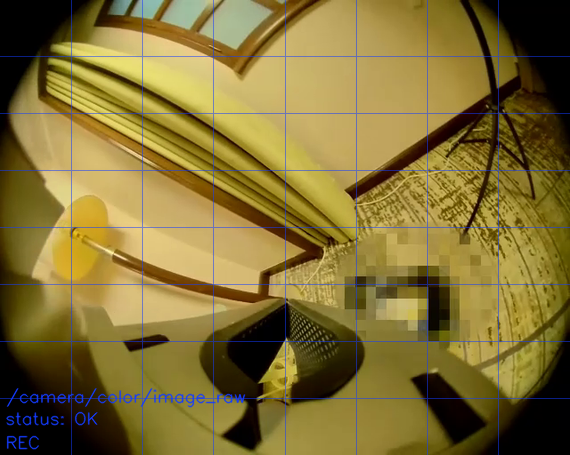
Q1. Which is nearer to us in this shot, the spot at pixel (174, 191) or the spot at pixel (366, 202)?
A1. spot at pixel (174, 191)

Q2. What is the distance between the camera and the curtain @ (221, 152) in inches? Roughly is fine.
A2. 15

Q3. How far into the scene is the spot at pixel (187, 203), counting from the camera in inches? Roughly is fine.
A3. 22

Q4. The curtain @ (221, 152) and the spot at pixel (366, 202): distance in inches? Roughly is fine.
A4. 32

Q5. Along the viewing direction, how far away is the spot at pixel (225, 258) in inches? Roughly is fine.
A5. 40

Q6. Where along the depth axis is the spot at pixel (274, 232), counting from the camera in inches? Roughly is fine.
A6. 27

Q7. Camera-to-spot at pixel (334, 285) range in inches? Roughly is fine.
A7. 28

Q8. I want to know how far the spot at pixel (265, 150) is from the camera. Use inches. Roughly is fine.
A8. 15

